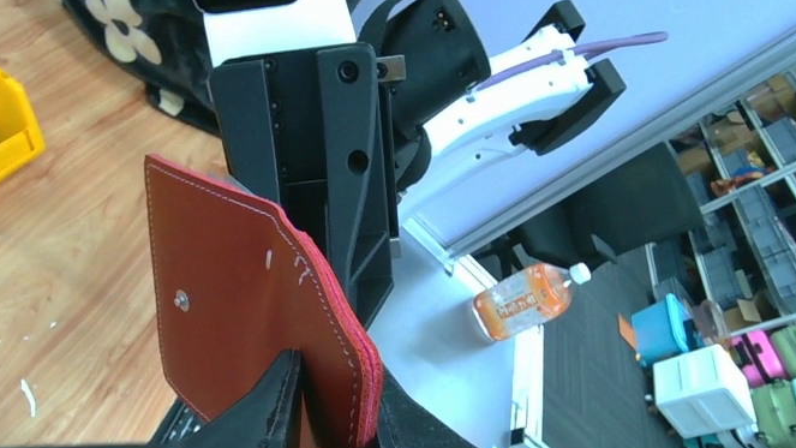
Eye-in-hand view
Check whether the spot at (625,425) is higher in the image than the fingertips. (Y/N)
N
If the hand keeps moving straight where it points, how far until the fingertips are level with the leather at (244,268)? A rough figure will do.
~2 cm
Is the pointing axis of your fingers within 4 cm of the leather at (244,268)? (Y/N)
Y
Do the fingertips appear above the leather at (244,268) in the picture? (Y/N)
N
